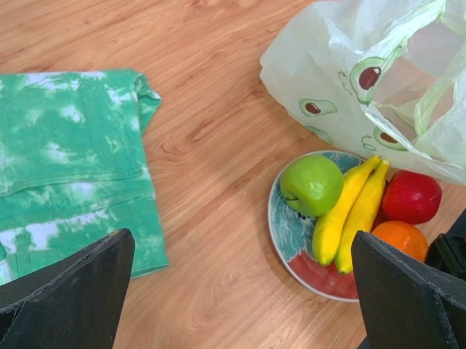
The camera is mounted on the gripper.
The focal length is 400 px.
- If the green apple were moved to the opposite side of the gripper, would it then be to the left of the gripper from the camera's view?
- yes
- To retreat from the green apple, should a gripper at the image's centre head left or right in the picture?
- left
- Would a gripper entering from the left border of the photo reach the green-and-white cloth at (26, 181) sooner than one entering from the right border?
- yes
